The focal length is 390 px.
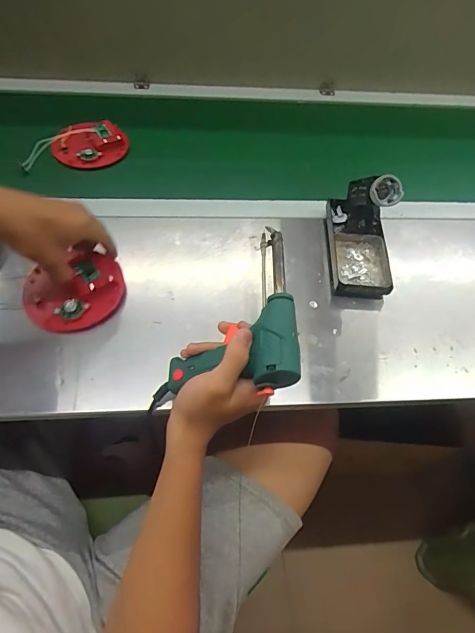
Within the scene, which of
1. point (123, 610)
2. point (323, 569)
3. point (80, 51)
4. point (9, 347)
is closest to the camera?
point (123, 610)

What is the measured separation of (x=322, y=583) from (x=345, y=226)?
815 mm

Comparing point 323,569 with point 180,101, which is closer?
point 180,101

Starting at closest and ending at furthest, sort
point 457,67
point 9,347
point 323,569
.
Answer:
point 9,347
point 323,569
point 457,67

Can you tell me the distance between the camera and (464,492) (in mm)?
963

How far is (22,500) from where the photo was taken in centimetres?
49.4

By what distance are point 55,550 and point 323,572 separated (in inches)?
27.76

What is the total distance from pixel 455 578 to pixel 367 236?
0.805 meters

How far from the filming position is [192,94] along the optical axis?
0.779 metres

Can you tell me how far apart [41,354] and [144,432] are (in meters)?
0.606

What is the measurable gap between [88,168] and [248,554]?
1.978 feet

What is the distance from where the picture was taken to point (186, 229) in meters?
0.583

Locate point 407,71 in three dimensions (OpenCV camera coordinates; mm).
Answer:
(497, -717, 1155)

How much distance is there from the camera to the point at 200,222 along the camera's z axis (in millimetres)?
593

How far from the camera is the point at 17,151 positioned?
673 mm

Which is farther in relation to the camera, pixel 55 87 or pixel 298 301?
pixel 55 87

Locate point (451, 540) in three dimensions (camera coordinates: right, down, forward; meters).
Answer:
(0.494, 0.518, 0.912)

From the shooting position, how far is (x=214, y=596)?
17.31 inches

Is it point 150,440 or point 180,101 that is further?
point 150,440

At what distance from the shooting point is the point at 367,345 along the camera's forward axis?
0.497 meters

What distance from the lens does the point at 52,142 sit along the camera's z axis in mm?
623

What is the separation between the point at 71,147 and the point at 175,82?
10.02 inches

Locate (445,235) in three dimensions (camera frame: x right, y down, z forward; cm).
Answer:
(32.5, -12.6, 61.5)
